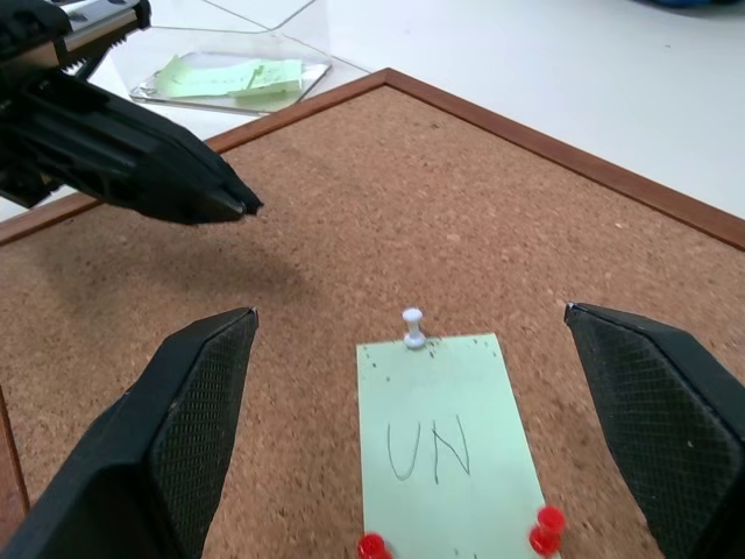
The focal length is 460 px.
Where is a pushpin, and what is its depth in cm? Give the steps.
Pixel: (414, 340)
Edges: (413, 307), (415, 348)
Span in the image = sqrt((415 - 413)^2 + (348 - 307)^2) = 41 px
Real span ≈ 1.5 cm
Distance from the camera = focal length * real span / span in the image = 460 * 1.5 / 41 = 16.8 cm
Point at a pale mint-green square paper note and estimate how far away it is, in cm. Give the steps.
Pixel: (451, 489)
Edges: (362, 452), (526, 445)
Span in the image = sqrt((526 - 362)^2 + (452 - 445)^2) = 164 px
Real span ≈ 4.9 cm
Distance from the camera = focal length * real span / span in the image = 460 * 4.9 / 164 = 13.7 cm
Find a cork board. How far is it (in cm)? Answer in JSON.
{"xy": [402, 206], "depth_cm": 22.2}
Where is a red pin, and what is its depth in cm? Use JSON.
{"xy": [544, 538], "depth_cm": 11.5}
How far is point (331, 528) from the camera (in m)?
0.125
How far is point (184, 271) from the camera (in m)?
0.200
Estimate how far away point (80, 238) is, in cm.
22.1
